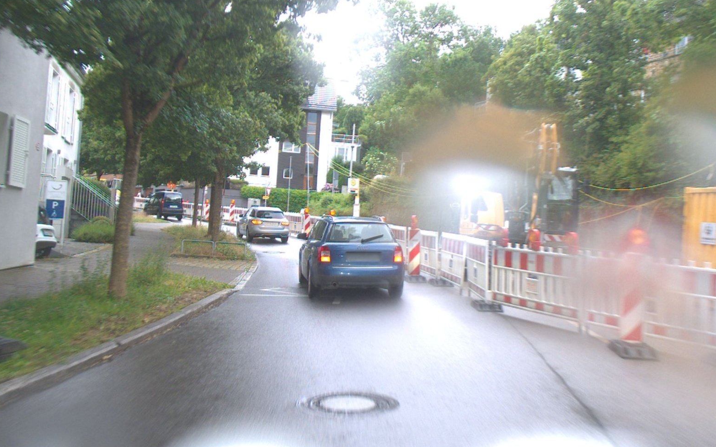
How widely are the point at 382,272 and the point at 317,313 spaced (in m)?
1.39

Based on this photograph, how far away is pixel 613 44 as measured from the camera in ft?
87.5

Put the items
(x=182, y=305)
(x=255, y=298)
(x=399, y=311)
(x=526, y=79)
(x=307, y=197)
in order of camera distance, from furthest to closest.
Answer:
(x=307, y=197), (x=526, y=79), (x=255, y=298), (x=399, y=311), (x=182, y=305)

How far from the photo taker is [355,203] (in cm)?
5208

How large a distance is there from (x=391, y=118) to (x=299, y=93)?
175 feet

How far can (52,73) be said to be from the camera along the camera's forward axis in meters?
15.6

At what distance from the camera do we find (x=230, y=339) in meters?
9.16

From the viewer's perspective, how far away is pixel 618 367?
778 cm

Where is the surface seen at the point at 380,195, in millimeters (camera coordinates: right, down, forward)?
(1474, -1771, 48665)

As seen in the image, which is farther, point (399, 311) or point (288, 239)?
point (288, 239)

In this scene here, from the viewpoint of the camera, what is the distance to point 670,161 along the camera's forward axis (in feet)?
73.2

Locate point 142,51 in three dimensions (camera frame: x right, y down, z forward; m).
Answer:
(-3.19, -2.43, 11.18)

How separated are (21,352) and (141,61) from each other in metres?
5.40

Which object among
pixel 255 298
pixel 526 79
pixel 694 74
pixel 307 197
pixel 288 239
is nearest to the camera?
pixel 255 298

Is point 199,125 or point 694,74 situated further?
point 694,74

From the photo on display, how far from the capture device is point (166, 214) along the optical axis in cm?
5007

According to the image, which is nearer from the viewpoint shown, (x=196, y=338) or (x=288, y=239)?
(x=196, y=338)

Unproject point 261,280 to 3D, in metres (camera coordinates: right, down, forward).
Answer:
(-2.15, 1.21, 16.82)

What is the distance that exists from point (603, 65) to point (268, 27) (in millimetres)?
17654

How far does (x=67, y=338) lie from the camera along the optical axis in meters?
7.91

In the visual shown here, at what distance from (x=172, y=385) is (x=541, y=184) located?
11934 millimetres

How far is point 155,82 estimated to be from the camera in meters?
9.92

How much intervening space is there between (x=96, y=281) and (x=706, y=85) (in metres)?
15.3
